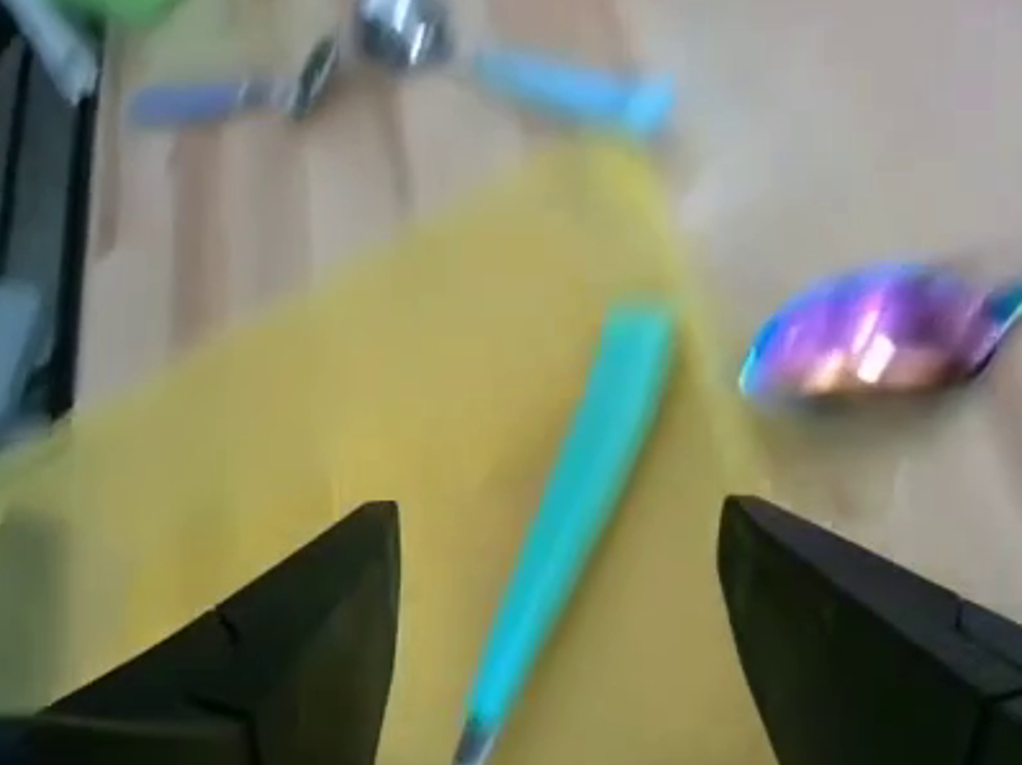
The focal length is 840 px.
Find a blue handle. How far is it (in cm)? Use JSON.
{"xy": [625, 386], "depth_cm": 21.4}
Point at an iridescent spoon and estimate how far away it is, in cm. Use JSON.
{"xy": [894, 329], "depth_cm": 17.6}
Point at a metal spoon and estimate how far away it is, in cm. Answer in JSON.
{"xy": [404, 19], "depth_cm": 30.6}
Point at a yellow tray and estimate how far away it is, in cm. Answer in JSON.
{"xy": [391, 394], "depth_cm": 26.8}
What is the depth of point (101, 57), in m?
0.469
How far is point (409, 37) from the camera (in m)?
0.305
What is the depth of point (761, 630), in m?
0.105
